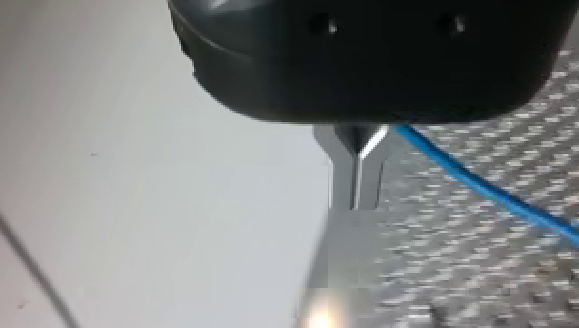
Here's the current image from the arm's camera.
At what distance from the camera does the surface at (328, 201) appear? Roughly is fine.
0.44 meters
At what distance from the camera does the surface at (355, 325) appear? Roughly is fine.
0.39 meters
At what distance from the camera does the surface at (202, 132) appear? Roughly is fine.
0.51 meters
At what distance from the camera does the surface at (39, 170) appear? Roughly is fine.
0.54 meters
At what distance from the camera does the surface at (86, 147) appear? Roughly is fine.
0.54 meters
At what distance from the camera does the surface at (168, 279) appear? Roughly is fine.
0.45 meters
